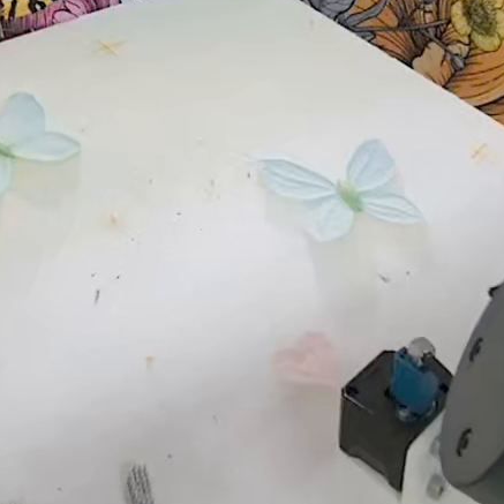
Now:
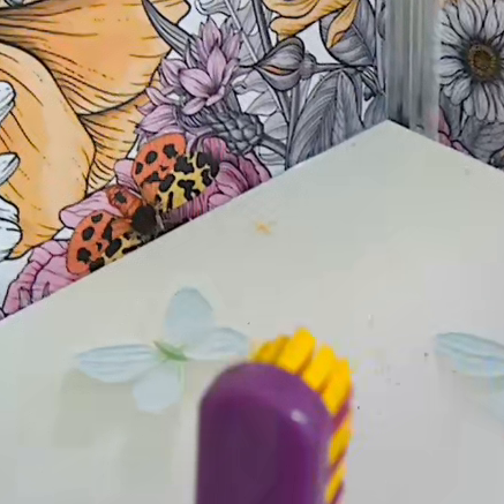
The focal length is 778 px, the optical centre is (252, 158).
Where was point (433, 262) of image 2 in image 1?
[267, 98]
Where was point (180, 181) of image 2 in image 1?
out of view
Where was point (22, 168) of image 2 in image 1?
out of view
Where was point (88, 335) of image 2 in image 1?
out of view
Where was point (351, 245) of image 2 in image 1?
[192, 74]
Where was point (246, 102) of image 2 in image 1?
out of view
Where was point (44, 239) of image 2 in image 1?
out of view
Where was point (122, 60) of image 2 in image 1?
out of view
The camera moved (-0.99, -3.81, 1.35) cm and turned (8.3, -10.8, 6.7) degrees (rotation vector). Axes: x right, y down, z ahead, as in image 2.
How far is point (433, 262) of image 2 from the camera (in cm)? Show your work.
Same point in image 1: (267, 98)
Lens distortion: small, but non-square pixels can throw off triangulation
Estimated depth ≈ 59.1 cm
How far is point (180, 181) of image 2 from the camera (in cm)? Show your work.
Same point in image 1: out of view, so can't triangulate
Estimated depth ≈ 67.2 cm
